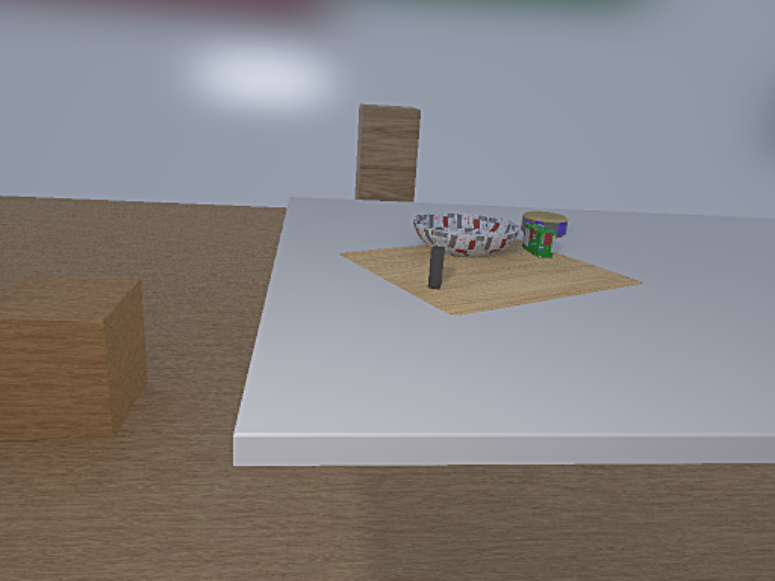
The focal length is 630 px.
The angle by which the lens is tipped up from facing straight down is 72°.
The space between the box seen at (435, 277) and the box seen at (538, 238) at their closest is 242 mm.
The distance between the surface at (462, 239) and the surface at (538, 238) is 150 mm.
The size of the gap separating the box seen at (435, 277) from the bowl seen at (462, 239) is 112 mm.
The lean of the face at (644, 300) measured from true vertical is 90°.
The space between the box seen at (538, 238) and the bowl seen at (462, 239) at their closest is 27 mm.
